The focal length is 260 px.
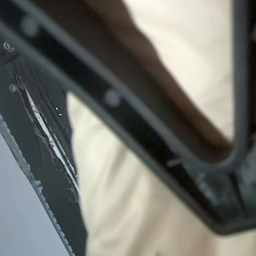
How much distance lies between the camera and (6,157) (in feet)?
1.410

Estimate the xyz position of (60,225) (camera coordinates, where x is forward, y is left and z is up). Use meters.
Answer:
(0.411, 0.082, -0.120)

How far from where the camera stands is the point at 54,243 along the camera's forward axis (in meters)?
0.421

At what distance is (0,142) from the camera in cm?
42.9

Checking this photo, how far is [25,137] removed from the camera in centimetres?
41.0

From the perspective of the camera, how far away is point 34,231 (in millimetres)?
431

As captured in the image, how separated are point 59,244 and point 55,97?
0.189 meters

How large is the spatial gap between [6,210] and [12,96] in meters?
0.152

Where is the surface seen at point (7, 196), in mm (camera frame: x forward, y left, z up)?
(441, 156, -85)

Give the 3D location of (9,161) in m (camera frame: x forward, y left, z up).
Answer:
(0.428, 0.150, -0.039)

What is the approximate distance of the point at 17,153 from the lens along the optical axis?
42.1 cm

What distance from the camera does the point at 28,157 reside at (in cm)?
41.4

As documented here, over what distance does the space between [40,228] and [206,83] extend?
415mm

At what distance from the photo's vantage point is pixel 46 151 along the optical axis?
40.0cm

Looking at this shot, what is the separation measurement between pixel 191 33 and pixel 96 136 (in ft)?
0.107

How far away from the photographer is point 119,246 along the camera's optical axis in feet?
0.221
